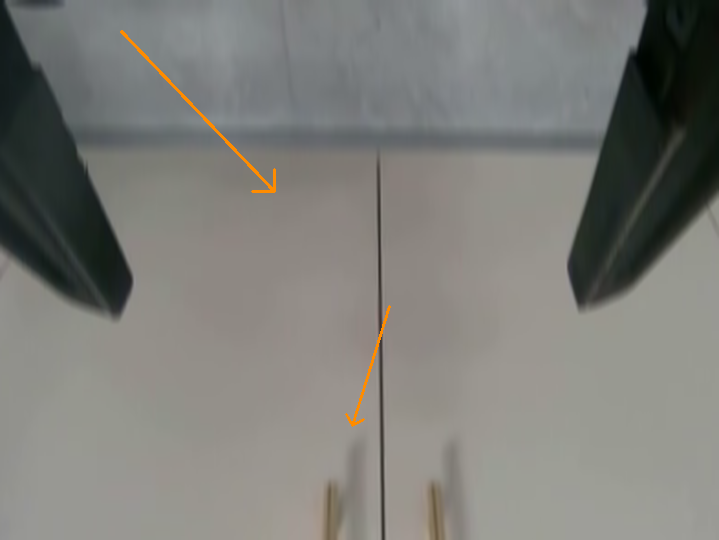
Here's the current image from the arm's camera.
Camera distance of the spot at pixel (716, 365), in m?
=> 0.549
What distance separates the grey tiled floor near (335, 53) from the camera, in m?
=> 0.782
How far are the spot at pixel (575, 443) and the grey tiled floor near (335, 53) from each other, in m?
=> 0.563
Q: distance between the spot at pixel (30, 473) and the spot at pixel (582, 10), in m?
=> 0.784
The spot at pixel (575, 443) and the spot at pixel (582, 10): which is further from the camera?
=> spot at pixel (582, 10)
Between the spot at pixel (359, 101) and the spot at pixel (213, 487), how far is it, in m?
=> 0.552
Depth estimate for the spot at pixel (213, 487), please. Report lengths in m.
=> 0.496
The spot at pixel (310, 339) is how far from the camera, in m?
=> 0.587
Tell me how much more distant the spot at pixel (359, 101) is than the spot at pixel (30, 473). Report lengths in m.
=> 0.328
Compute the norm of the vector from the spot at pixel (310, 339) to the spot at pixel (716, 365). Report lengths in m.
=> 0.395
